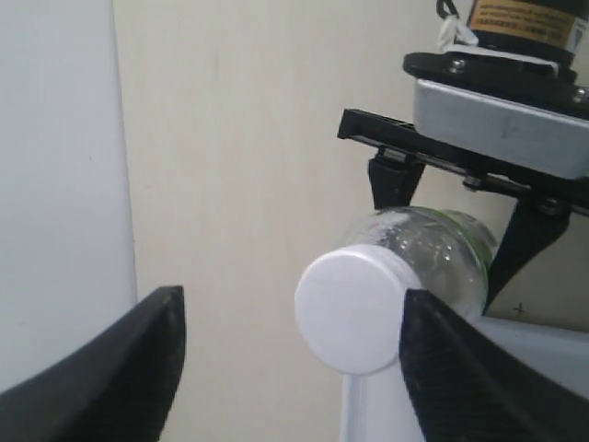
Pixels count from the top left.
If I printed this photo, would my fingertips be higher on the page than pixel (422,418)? Yep.
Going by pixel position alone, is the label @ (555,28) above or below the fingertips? Above.
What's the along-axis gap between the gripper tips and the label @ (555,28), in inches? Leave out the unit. 4.8
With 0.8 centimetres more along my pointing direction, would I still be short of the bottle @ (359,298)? Yep.
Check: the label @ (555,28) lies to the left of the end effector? Nope.
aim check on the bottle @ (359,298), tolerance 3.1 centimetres Yep.
